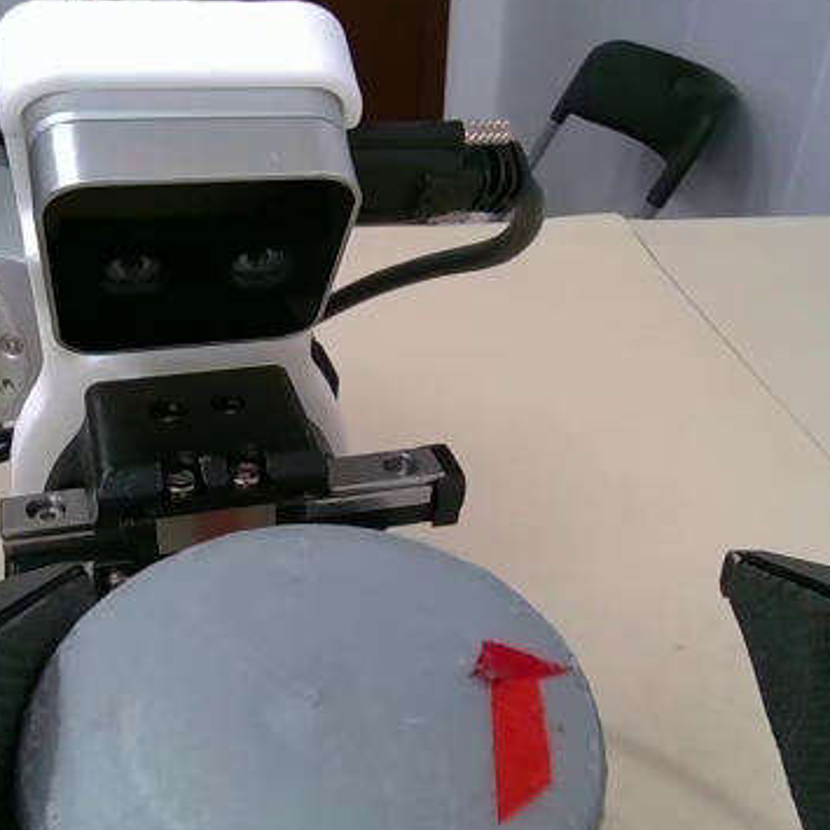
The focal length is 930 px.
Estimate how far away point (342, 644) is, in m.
0.077
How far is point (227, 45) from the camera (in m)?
0.114
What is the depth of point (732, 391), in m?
0.460
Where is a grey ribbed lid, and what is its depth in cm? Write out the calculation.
Position in the image: (312, 765)
Edges: (19, 796), (604, 796)
Apparent size = 604 − 19 = 585 px
Physical size ≈ 4.4 cm
Distance from the camera = focal length × physical size ÷ apparent size = 930 × 4.4 ÷ 585 = 7.0 cm
